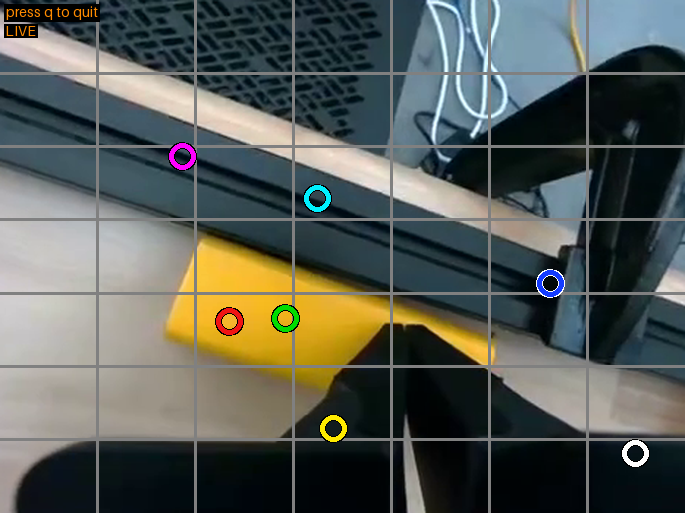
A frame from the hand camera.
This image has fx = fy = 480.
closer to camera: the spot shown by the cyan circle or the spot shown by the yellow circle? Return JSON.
{"estimate": "spot shown by the yellow circle"}
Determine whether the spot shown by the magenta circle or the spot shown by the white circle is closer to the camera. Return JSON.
{"estimate": "spot shown by the white circle"}
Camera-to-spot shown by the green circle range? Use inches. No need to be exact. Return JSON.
{"estimate_in": 4}
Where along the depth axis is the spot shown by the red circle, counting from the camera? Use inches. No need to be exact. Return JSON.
{"estimate_in": 4}
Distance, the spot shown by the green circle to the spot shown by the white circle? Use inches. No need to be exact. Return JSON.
{"estimate_in": 3}
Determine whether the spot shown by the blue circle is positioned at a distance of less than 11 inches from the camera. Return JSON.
{"estimate": true}
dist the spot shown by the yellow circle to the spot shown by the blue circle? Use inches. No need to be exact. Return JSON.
{"estimate_in": 3}
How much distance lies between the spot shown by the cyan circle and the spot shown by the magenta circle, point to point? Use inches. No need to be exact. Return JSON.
{"estimate_in": 1}
